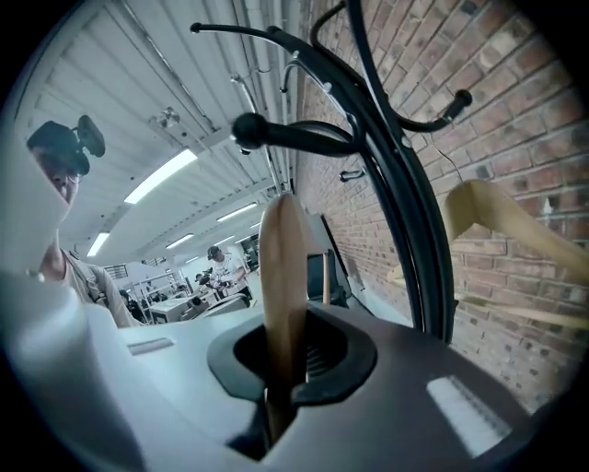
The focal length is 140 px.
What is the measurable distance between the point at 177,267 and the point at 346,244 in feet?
14.788

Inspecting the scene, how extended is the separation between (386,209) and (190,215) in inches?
169.42

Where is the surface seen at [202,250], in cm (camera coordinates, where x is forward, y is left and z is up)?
(340.4, 263.3, -41.8)

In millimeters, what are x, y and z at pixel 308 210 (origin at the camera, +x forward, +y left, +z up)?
(3170, -255, 569)

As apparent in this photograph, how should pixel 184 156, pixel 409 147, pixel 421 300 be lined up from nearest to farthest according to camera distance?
pixel 409 147 < pixel 421 300 < pixel 184 156

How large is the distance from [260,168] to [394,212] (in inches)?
121.79

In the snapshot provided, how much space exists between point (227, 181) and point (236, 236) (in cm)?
146.7

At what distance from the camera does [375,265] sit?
3.641 feet

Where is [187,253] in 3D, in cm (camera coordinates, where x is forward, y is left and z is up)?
(335.9, 318.0, -53.9)

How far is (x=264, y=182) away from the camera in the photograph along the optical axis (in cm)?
329.7

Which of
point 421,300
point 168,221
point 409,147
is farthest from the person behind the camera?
point 168,221

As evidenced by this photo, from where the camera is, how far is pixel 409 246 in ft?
0.405

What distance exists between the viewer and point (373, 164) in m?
0.123

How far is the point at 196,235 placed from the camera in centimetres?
338.1

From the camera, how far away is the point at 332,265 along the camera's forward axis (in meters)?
1.528

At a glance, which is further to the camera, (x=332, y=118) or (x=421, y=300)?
(x=332, y=118)

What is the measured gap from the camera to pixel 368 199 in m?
0.834

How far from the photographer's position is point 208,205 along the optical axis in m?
3.187

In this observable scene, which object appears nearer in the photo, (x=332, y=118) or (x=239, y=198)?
(x=332, y=118)

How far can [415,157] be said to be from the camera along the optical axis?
90 millimetres

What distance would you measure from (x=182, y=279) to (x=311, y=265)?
3.931 meters

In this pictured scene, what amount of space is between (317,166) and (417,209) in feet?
5.003

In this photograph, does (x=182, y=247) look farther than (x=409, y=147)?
Yes
